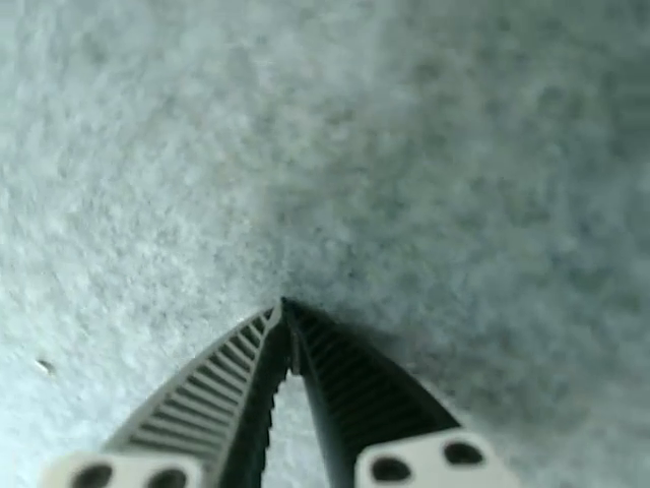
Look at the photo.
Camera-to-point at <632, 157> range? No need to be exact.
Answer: roughly 0.08 m
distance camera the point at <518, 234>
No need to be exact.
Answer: roughly 0.09 m
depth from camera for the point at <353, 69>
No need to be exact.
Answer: roughly 0.09 m
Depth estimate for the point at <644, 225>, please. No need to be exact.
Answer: roughly 0.08 m
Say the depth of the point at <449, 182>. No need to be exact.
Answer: roughly 0.10 m
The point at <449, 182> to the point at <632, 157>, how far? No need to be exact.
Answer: roughly 0.03 m
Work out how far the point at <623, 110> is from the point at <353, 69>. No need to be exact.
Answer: roughly 0.05 m
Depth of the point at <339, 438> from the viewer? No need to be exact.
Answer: roughly 0.08 m
